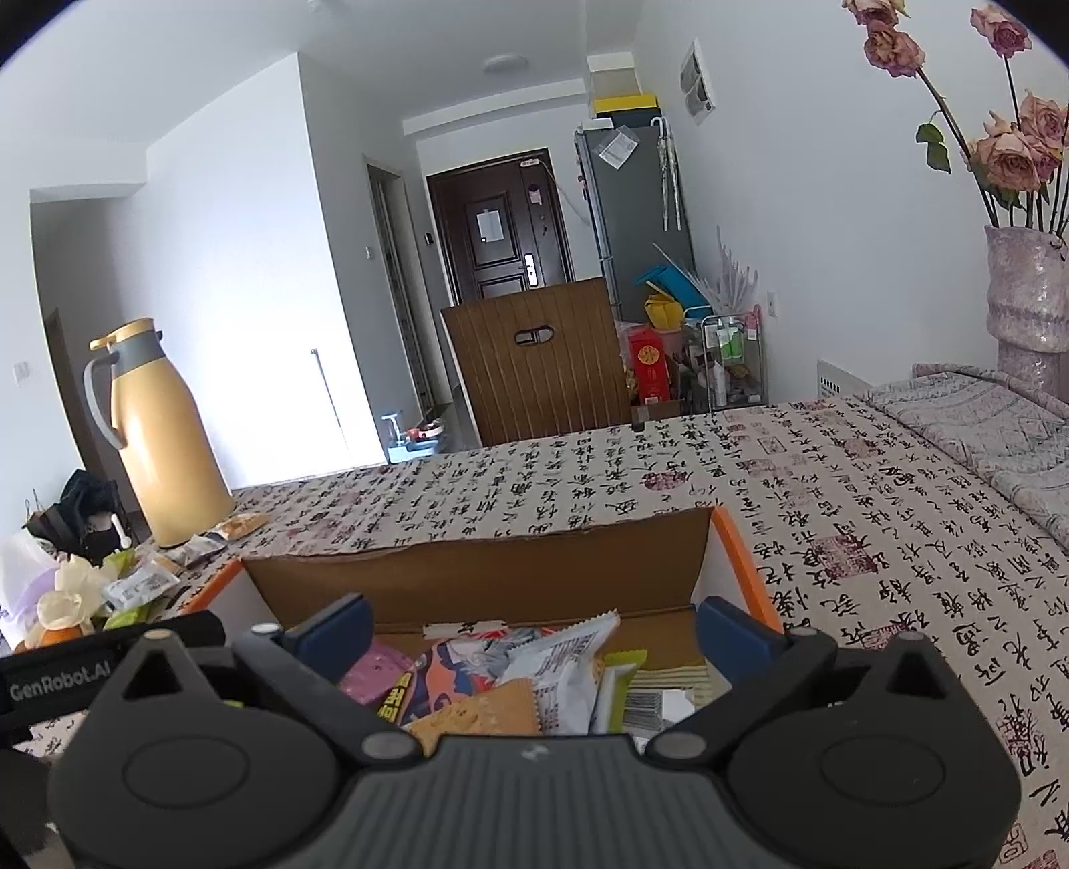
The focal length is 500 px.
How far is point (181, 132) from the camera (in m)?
1.956
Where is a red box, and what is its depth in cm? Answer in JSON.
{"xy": [647, 348], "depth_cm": 180.5}
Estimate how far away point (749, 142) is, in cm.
133.6
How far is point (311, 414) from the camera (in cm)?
272.6
